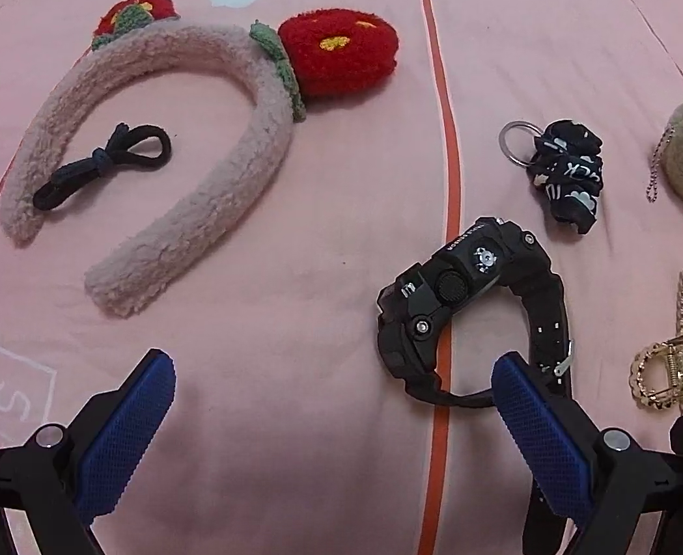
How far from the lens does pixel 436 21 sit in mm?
225

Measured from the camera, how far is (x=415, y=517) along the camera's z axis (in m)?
0.125

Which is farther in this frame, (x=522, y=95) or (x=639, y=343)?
(x=522, y=95)

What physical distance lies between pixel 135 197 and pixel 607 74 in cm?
31.3

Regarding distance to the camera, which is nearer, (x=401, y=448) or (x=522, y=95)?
(x=401, y=448)

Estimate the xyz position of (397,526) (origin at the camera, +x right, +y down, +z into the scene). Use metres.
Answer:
(0.020, 0.091, 0.124)

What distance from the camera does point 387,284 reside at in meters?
0.157

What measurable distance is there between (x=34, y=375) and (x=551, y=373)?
21.0 centimetres

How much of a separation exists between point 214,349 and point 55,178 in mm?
106

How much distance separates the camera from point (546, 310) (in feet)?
0.458

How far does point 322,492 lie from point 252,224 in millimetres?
110

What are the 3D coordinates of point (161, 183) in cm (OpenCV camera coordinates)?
(-8.5, -4.3, 17.1)

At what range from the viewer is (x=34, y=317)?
145 mm

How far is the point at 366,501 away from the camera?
127 mm

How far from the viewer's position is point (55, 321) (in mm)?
145

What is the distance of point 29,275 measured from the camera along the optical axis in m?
0.152

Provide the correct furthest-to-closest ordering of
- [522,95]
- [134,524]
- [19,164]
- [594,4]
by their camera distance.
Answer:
[594,4]
[522,95]
[19,164]
[134,524]

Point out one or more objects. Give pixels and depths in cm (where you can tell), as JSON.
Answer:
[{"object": "hair tie", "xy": [107, 172]}, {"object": "headband", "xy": [223, 193], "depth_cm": 14.5}, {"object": "watch", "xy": [465, 321], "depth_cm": 15.1}, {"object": "scrunchie", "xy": [566, 175], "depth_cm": 15.3}]
